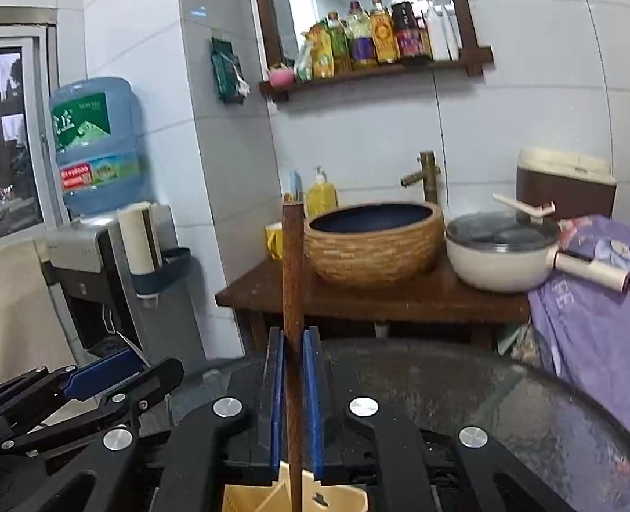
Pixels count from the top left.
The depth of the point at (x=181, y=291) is 41.6 in.
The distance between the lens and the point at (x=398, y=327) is 32.7 in.
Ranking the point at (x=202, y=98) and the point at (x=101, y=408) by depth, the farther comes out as the point at (x=202, y=98).
